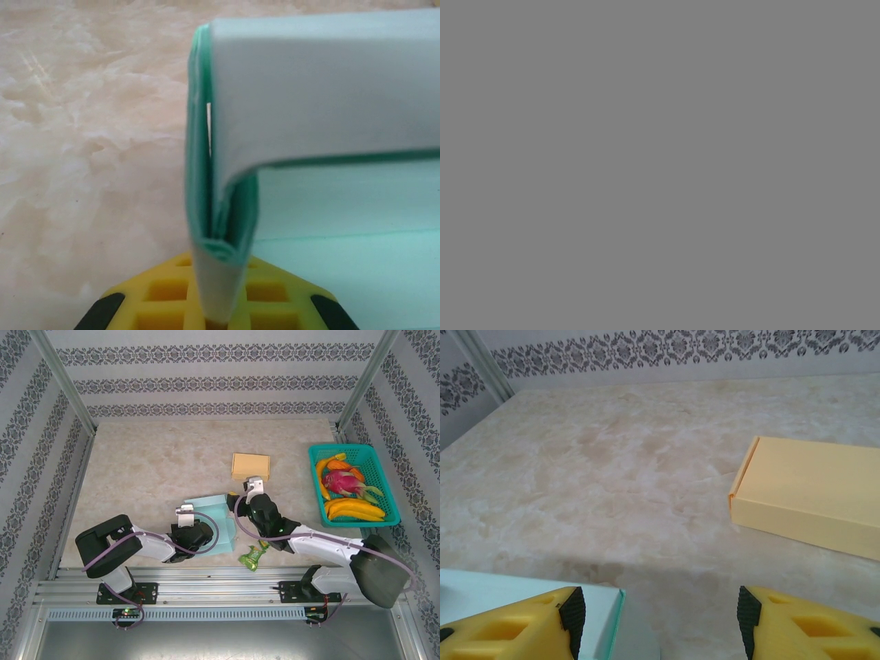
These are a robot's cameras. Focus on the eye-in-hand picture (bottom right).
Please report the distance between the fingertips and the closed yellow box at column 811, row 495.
About 0.21 meters.
